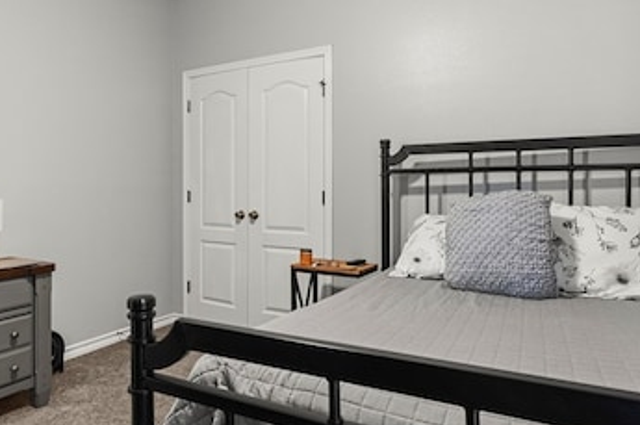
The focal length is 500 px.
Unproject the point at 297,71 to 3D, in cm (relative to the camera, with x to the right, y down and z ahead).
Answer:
(-17, -98, 343)

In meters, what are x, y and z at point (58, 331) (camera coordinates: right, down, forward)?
(-1.66, 0.75, 3.06)

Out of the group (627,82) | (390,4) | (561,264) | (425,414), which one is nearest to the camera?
(425,414)

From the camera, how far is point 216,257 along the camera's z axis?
12.6ft

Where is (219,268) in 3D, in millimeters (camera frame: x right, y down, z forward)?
(-793, 423, 3836)

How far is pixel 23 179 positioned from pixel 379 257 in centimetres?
222

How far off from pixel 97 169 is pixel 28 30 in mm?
970

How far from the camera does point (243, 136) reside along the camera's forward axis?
365 centimetres

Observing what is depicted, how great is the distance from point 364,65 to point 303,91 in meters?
0.46

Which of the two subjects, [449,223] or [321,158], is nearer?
[449,223]

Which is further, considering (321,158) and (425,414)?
(321,158)

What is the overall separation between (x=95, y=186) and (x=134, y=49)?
1.09m

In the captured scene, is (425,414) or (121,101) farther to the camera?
(121,101)

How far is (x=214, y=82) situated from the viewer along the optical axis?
12.3 feet

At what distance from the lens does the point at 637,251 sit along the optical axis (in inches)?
80.6

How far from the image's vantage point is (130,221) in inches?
142

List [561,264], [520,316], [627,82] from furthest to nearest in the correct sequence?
1. [627,82]
2. [561,264]
3. [520,316]

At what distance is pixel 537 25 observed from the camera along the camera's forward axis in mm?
2741

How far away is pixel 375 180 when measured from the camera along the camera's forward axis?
3196 millimetres

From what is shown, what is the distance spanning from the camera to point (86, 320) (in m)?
3.26

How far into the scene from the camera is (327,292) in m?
3.41

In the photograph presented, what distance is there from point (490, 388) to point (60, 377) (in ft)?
9.17

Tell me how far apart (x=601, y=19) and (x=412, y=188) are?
128 centimetres
